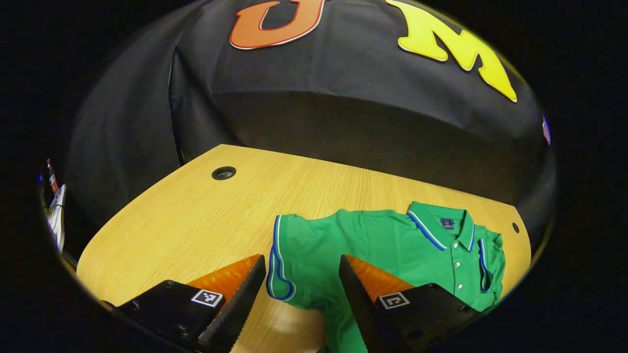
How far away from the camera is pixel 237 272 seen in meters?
0.082

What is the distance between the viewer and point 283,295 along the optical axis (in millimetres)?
129

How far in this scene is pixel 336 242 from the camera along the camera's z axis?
0.651 ft

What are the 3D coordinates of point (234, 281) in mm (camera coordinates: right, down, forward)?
(-50, 75, 71)

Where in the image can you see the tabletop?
[223, 172]

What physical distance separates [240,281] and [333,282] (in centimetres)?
12.2

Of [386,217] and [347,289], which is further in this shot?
[386,217]

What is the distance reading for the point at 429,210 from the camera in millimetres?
238

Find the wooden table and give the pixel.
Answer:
(196,220)

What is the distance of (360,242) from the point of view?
19.8 centimetres

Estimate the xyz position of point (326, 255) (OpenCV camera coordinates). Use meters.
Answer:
(0.019, 0.114, 0.182)

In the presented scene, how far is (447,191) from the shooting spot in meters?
0.296

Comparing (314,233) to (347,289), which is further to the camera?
(314,233)

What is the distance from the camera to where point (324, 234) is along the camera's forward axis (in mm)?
210

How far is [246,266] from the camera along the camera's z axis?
0.093 m

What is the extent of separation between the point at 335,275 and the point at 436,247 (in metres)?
0.173

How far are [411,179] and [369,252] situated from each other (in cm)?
25.3

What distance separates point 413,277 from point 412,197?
201mm

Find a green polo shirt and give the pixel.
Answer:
(392, 245)
